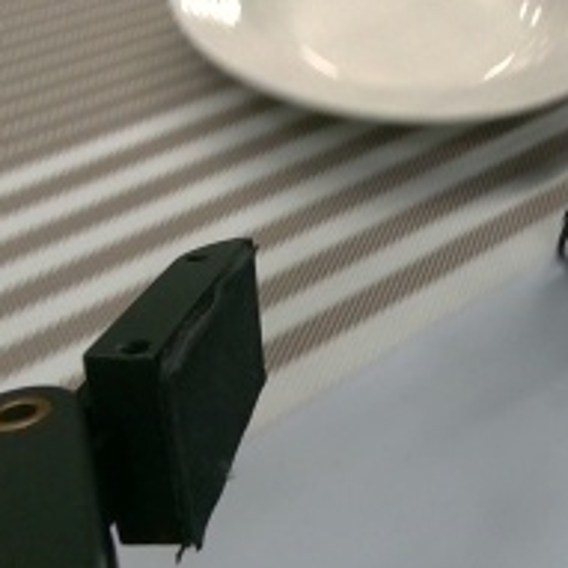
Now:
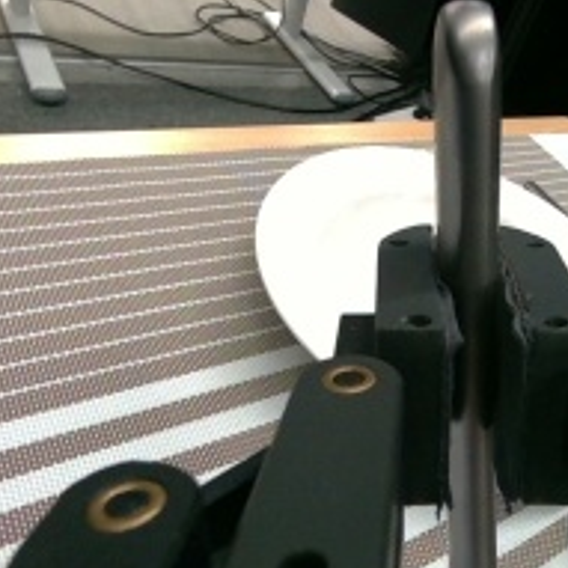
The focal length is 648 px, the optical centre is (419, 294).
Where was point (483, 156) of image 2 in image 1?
moved
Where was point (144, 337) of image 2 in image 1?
[89, 103]
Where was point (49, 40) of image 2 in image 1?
out of view
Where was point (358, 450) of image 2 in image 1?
on the gripper
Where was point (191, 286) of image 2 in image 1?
[134, 53]
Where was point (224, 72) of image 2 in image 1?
out of view
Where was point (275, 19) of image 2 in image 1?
out of view
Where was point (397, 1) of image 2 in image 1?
out of view
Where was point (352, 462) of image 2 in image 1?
on the gripper
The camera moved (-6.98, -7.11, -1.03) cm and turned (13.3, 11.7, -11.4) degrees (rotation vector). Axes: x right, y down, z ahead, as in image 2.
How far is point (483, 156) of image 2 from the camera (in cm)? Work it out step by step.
Same point in image 1: it moved, so can't triangulate
Depth by eye ≈ 8.8 cm
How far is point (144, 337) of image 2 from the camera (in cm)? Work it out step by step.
Same point in image 1: (89, 103)
Lens distortion: small
Corrected for the turn = (89, 103) rotated by (-13.3, -11.7, 11.4) degrees = (-39, 166)
Shift in x = -39 - 144 = -183 px
Pixels from centre = -39 - 419 = -458 px
Depth = (focal length × move right - pixels from centre × move ahead) / shift = (648 × (-6.98) - (-458) × (-1.03)) / (-183) = (-4523.04 - 471.74) / (-183) = -4994.78 / (-183) = 27.3 cm
